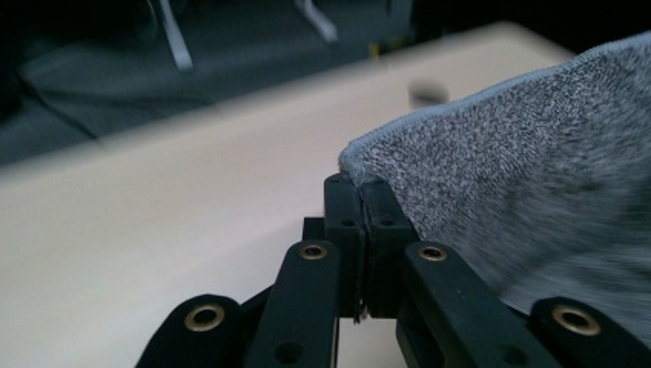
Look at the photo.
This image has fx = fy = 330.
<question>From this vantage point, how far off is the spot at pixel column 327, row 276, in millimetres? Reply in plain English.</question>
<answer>The spot at pixel column 327, row 276 lies at roughly 64 millimetres from the camera.</answer>
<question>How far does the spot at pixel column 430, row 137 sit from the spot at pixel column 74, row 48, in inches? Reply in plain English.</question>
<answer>The 3D distance between the spot at pixel column 74, row 48 and the spot at pixel column 430, row 137 comes to 82.7 inches.</answer>
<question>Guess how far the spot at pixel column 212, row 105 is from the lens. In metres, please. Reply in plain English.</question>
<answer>The range from the camera to the spot at pixel column 212, row 105 is 1.423 metres.</answer>
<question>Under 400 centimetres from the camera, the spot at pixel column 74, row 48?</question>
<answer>yep</answer>
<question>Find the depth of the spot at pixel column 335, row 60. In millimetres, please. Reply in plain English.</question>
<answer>From the lens, the spot at pixel column 335, row 60 is about 1726 millimetres away.</answer>
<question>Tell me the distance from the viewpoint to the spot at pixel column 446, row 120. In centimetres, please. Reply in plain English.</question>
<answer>From the lens, the spot at pixel column 446, row 120 is about 13.0 centimetres away.</answer>
